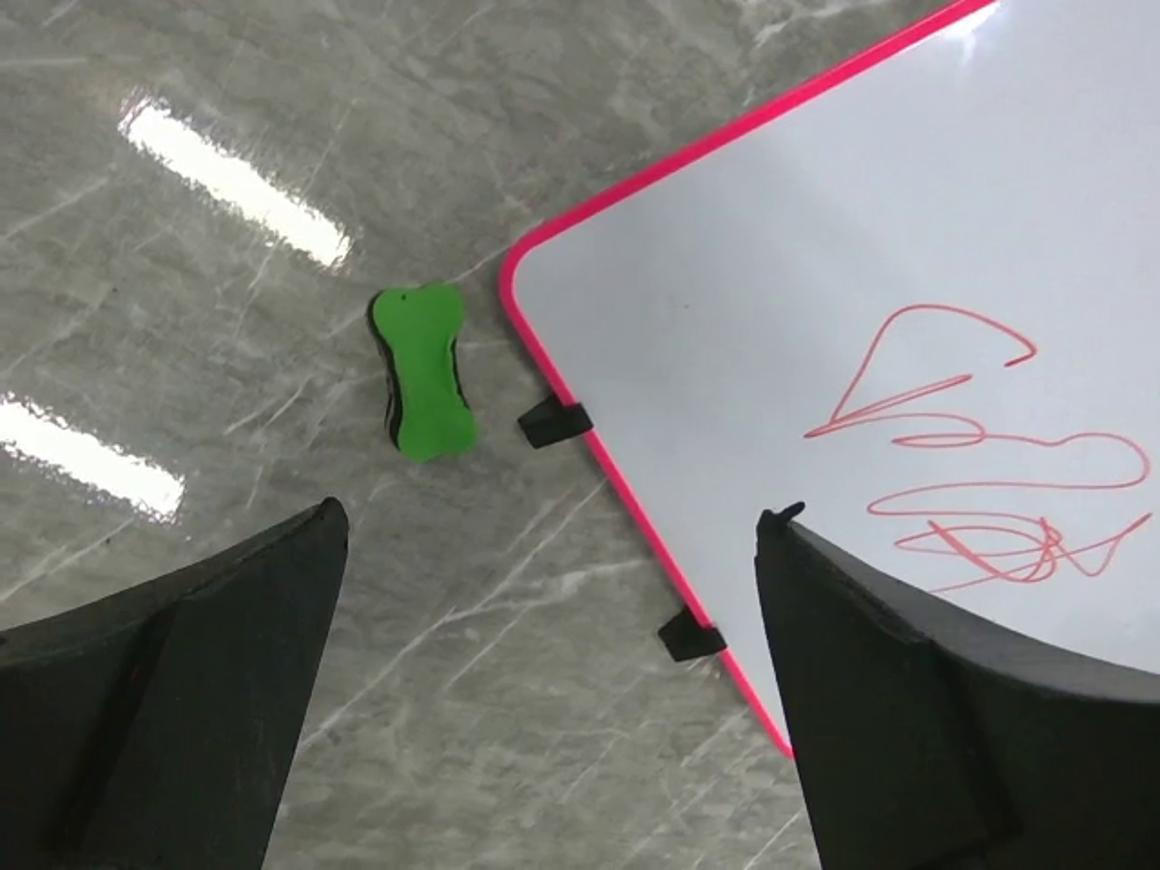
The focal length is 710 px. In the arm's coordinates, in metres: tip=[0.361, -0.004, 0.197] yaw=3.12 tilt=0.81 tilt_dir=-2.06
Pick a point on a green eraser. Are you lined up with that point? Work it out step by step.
Green eraser: pixel (417, 321)
Going straight down, the gripper lands at: (397, 416)
Offset right in the picture ≈ 0.009 m
Offset up in the picture ≈ 0.040 m
Picture right, in the arm's axes = (cos(yaw), sin(yaw)) = (cos(3.12), sin(3.12)) = (-1.000, 0.022)
Picture up, in the arm's axes = (-sin(yaw), cos(yaw)) = (-0.022, -1.000)
Move = offset right × picture right + offset up × picture up = 0.009 × (-1.000, 0.022) + 0.040 × (-0.022, -1.000) = (-0.010, -0.040) m
Target = tip + move = (0.361, -0.004) + (-0.010, -0.040) = (0.351, -0.044) m
Distance to move = √((-0.010)² + (-0.040)²) = 0.041 m
Lined up (within 0.02 m)? 0.041 ≥ 0.02, so no
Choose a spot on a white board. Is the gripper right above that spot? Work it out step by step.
White board: pixel (948, 203)
Going straight down, the gripper lands at: (397, 416)
Offset right in the picture ≈ 0.174 m
Offset up in the picture ≈ 0.084 m
Picture right, in the arm's axes = (cos(yaw), sin(yaw)) = (cos(3.12), sin(3.12)) = (-1.000, 0.022)
Picture up, in the arm's axes = (-sin(yaw), cos(yaw)) = (-0.022, -1.000)
Move = offset right × picture right + offset up × picture up = 0.174 × (-1.000, 0.022) + 0.084 × (-0.022, -1.000) = (-0.176, -0.080) m
Target = tip + move = (0.361, -0.004) + (-0.176, -0.080) = (0.185, -0.084) m
Distance to move = √((-0.176)² + (-0.080)²) = 0.193 m
Lined up (within 0.02 m)? 0.193 ≥ 0.02, so no
